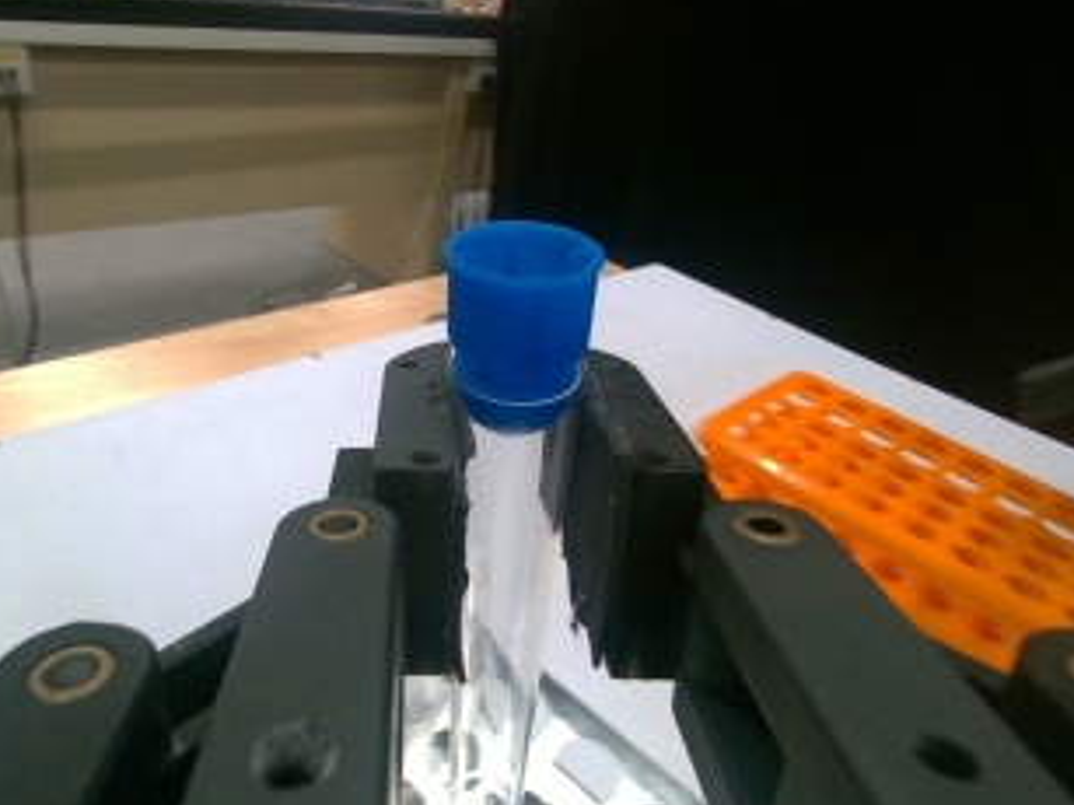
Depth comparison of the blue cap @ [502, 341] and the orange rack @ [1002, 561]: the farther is the orange rack.
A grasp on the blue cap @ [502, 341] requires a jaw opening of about 0.017 m.
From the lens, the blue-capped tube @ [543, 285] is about 0.086 m away.
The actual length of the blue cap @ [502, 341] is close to 0.026 m.
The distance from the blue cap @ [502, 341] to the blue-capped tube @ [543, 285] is 0.009 m.
